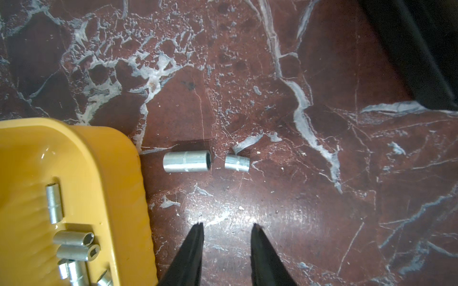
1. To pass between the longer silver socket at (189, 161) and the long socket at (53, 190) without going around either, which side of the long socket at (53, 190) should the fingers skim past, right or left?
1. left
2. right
2. right
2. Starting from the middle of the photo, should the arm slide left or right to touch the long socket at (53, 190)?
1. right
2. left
2. left
